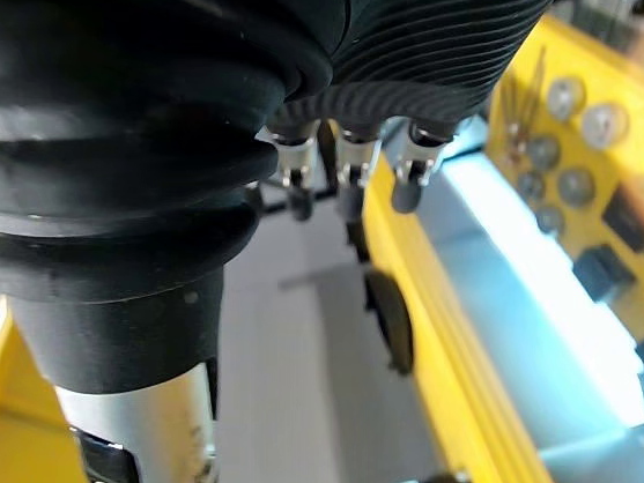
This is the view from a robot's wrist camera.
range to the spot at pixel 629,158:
23.8 inches
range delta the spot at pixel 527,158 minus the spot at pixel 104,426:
30.9 inches
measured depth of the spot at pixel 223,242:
2.7 inches
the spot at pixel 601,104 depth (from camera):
25.1 inches
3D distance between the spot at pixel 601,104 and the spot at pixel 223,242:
31.2 inches
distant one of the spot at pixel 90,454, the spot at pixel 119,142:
the spot at pixel 90,454
